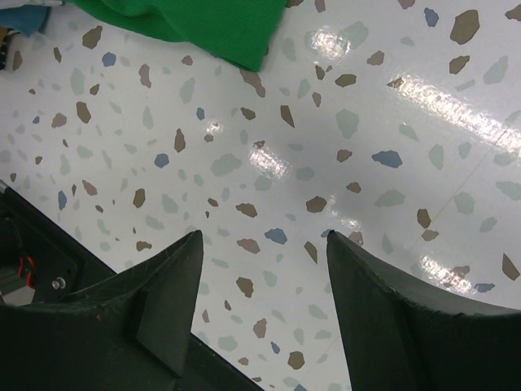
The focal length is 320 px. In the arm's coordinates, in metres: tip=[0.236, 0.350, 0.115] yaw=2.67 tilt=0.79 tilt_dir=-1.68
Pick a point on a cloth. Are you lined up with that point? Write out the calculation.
Cloth: pixel (234, 30)
Going straight down, the gripper lands at: (311, 204)
Error right in the image ~ -0.047 m
Error up in the image ~ 0.121 m
Image right, in the arm's axes = (cos(yaw), sin(yaw)) = (cos(2.67), sin(2.67)) = (-0.891, 0.454)
Image up, in the arm's axes = (-sin(yaw), cos(yaw)) = (-0.454, -0.891)
Move = error right * image right + error up * image up = -0.047 * (-0.891, 0.454) + 0.121 * (-0.454, -0.891) = (-0.013, -0.129) m
Target = tip + move = (0.236, 0.350) + (-0.013, -0.129) = (0.223, 0.221) m
Length of the move = sqrt((-0.013)**2 + (-0.129)**2) = 0.130 m
Lined up (within 0.02 m)? 0.130 >= 0.02, so no
